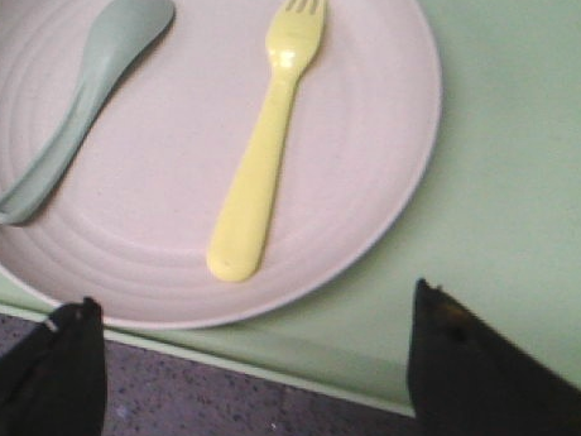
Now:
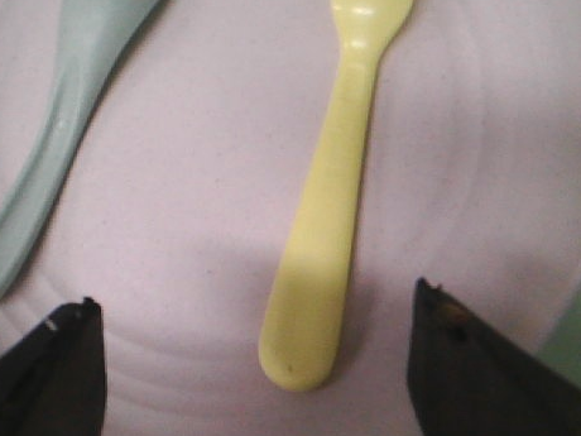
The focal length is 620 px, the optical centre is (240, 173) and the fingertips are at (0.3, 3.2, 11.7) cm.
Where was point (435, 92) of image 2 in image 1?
[332, 103]
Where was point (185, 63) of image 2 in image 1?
[167, 81]
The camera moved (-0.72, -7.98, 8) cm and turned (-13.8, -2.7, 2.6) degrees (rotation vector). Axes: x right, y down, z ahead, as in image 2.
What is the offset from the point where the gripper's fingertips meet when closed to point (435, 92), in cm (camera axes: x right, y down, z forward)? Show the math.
Match in image 1: (332, 103)
Lens distortion: small
Without the rotation = (332, 103) rotated by (13.8, 2.7, -2.6) degrees = (362, -62)
Parallax in y = -62 - 92 = -154 px
Pixels from centre = -62 - 173 = -235 px
Depth = (focal length · move down - pixels from centre · move ahead) / parallax = (620 · (-7.98) - (-235) · 8) / (-154) = (-4947.6 - (-1880)) / (-154) = -3067.6 / (-154) = 19.9 cm
Right of the camera = (x - centre x) · depth / focal length = (435 - 240) · 19.9 / 620 = 6.3 cm
Down from the camera = (y - centre y) · depth / focal length = (92 - 173) · 19.9 / 620 = -2.6 cm
Offset = (right, down, depth) - fingertips = (6.3, -2.6, 19.9) - (0.3, 3.2, 11.7) = (6.0, -5.8, 8.2) cm
Between the fingers? no
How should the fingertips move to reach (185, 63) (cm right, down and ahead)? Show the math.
Match in image 1: (167, 81)
Lens distortion: small
Without the rotation = (167, 81) rotated by (13.8, 2.7, -2.6) degrees = (185, -77)
Parallax in y = -77 - 63 = -140 px
Pixels from centre = -77 - 173 = -250 px
Depth = (focal length · move down - pixels from centre · move ahead) / parallax = (620 · (-7.98) - (-250) · 8) / (-140) = (-4947.6 - (-2000)) / (-140) = -2947.6 / (-140) = 21.1 cm
Right of the camera = (x - centre x) · depth / focal length = (185 - 240) · 21.1 / 620 = -1.9 cm
Down from the camera = (y - centre y) · depth / focal length = (63 - 173) · 21.1 / 620 = -3.7 cm
Offset = (right, down, depth) - fingertips = (-1.9, -3.7, 21.1) - (0.3, 3.2, 11.7) = (-2.2, -6.9, 9.4) cm
Between the fingers? no
